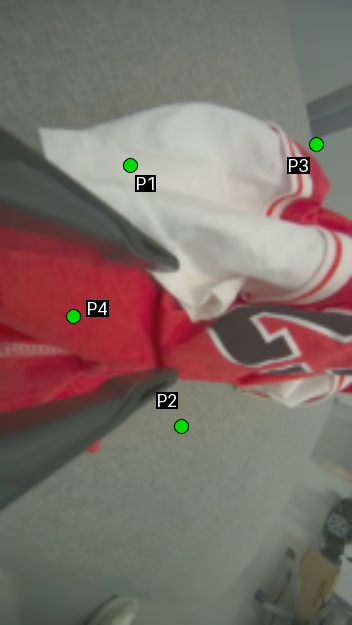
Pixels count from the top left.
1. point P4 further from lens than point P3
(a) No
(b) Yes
(a)
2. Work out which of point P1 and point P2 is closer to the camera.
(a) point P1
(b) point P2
(a)
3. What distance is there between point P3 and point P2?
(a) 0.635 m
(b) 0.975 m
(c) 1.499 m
(a)
